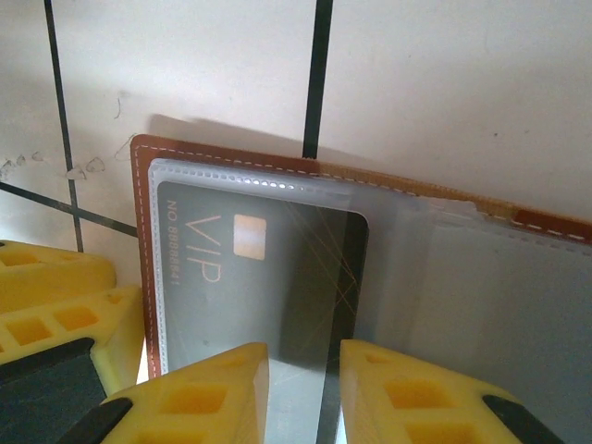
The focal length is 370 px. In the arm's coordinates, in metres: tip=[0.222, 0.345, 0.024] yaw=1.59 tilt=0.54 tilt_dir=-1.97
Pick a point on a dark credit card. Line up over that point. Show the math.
Dark credit card: at (259, 278)
Going straight down, the gripper lands at: (309, 354)
Error right in the picture ≈ -0.013 m
Error up in the picture ≈ 0.019 m
Picture right, in the arm's axes = (cos(yaw), sin(yaw)) = (cos(1.59), sin(1.59)) = (-0.019, 1.000)
Picture up, in the arm's axes = (-sin(yaw), cos(yaw)) = (-1.000, -0.019)
Move = error right · picture right + error up · picture up = -0.013 · (-0.019, 1.000) + 0.019 · (-1.000, -0.019) = (-0.019, -0.013) m
Goal = tip + move = (0.222, 0.345) + (-0.019, -0.013) = (0.203, 0.332) m
Length of the move = √((-0.019)² + (-0.013)²) = 0.023 m
Lined up to begin with (within 0.02 m)? 0.023 ≥ 0.02, so no
